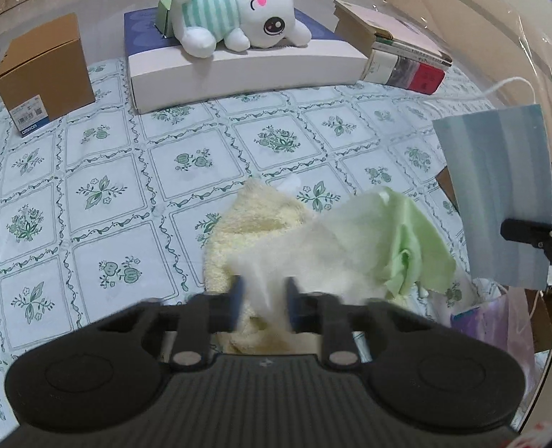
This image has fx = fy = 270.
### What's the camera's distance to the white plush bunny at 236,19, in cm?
24.0 cm

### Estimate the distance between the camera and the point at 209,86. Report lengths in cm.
28.8 cm

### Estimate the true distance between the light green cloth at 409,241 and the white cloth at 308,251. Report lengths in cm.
7.4 cm

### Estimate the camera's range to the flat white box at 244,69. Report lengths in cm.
29.0 cm

